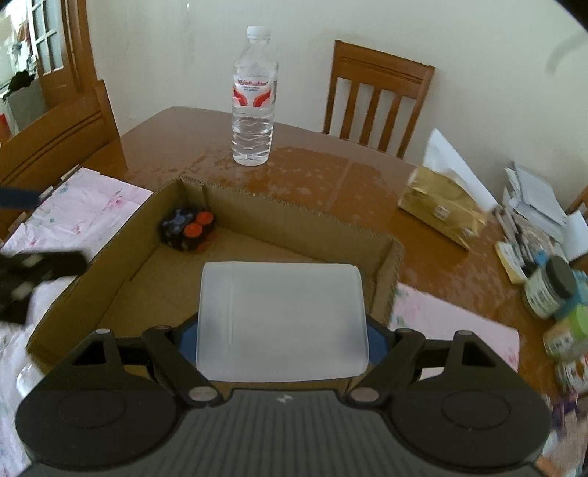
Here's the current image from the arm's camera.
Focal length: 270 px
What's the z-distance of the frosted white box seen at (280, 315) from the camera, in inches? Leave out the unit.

4.6

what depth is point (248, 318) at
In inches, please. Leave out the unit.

4.5

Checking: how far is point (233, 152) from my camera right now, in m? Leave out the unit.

0.419

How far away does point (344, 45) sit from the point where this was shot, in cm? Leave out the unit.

77.5

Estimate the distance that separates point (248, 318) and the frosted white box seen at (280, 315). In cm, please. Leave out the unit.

1.4

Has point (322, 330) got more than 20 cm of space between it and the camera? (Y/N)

N

